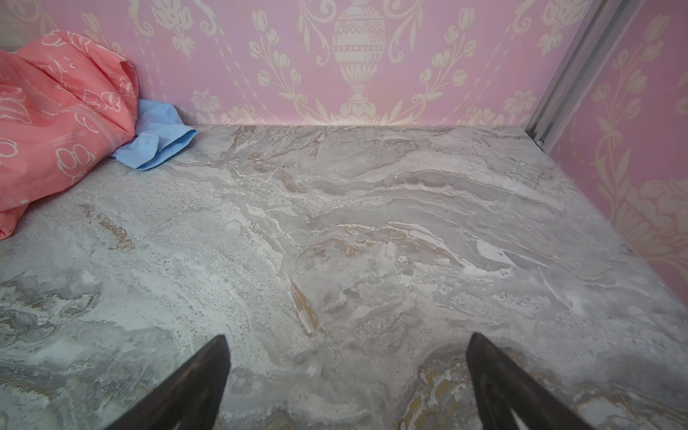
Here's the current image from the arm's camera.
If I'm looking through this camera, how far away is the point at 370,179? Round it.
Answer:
About 32 centimetres.
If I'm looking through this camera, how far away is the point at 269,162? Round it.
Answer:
About 35 centimetres.
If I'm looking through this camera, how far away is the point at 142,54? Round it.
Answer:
About 39 centimetres.
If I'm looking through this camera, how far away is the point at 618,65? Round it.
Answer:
About 32 centimetres.
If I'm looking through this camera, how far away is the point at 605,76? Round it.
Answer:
About 34 centimetres.
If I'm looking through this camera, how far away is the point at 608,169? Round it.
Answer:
About 33 centimetres.
